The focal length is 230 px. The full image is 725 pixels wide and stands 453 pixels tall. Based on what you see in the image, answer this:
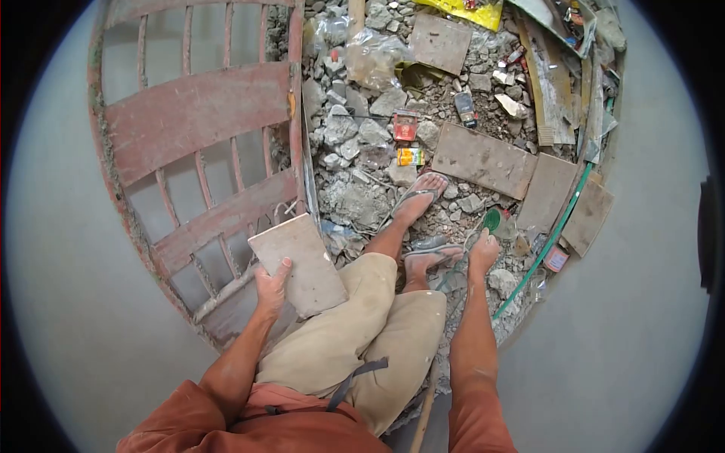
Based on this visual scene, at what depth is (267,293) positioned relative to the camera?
0.402m

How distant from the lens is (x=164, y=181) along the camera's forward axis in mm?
398

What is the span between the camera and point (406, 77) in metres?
0.591

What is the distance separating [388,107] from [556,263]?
867 millimetres

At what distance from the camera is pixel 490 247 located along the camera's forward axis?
50.5cm

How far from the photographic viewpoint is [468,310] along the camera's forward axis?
1.413ft

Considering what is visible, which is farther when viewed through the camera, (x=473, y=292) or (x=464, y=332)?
(x=473, y=292)

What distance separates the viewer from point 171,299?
0.498 meters

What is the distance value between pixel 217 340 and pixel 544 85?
148.7 centimetres

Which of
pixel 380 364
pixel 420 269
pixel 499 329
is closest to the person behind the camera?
pixel 380 364

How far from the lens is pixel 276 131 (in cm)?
78.7

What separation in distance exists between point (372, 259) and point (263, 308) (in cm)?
29.0

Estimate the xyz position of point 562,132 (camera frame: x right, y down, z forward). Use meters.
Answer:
(0.684, -0.346, 0.508)

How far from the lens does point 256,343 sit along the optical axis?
14.63 inches

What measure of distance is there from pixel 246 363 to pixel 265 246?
219 mm

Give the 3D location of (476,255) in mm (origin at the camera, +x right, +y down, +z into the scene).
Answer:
(273, 52, 505)

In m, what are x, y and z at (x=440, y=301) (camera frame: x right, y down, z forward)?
(0.214, 0.182, 0.583)

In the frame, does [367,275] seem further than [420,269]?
No

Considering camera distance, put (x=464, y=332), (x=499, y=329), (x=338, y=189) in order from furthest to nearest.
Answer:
(x=499, y=329)
(x=338, y=189)
(x=464, y=332)

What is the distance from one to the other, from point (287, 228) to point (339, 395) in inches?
12.96

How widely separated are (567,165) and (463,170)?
403mm

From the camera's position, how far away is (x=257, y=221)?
2.435 feet
